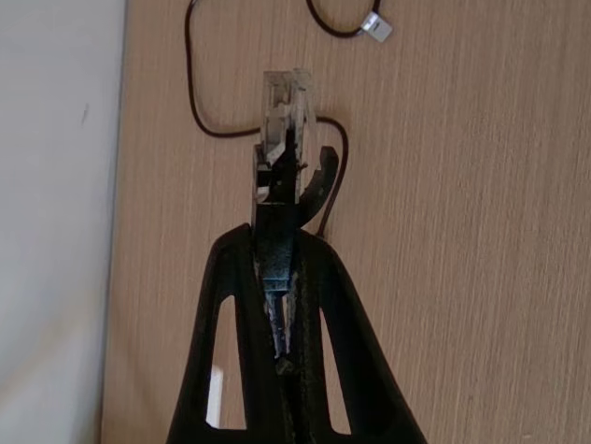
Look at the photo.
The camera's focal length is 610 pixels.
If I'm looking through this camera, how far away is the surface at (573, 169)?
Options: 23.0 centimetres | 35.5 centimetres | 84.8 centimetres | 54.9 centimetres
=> 35.5 centimetres
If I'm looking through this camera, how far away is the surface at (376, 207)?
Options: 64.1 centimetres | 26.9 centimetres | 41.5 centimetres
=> 41.5 centimetres
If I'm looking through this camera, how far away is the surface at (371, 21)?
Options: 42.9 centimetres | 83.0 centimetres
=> 42.9 centimetres
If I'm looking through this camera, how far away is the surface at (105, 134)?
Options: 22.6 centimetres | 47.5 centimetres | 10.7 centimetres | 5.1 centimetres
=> 47.5 centimetres
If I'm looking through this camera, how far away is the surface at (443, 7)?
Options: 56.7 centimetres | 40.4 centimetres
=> 40.4 centimetres
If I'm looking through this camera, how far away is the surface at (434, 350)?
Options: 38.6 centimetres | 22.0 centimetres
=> 38.6 centimetres
